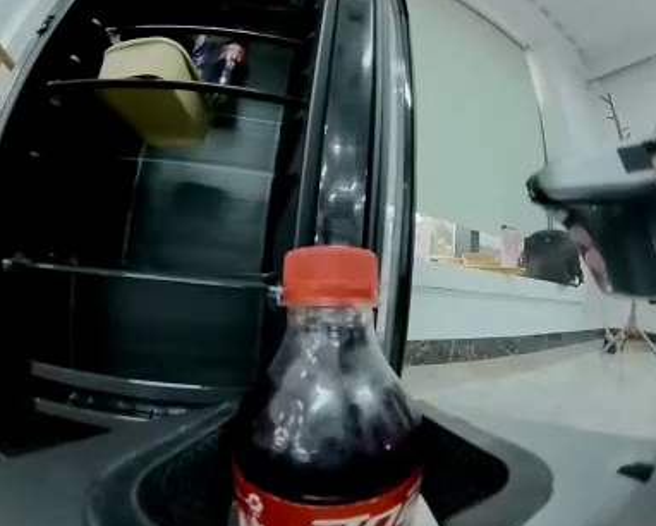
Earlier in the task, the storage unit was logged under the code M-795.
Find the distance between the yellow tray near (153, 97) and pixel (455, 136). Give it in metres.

1.504 m

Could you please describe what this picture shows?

A bottle of dark soda stands in the foreground in front of an open, dark-lined fridge with a few items on its upper shelf, with a bright white room to the right.

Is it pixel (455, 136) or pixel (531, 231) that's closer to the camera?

Pixel (455, 136)

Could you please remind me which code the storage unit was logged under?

The storage unit was logged under the code M-795.

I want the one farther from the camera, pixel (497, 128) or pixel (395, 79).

Pixel (497, 128)

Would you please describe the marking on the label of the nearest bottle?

The label is red with white lettering that is partly cut off.

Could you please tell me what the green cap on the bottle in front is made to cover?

The cap is red, not green; it covers the bottle's mouth.

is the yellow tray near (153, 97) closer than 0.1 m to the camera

No

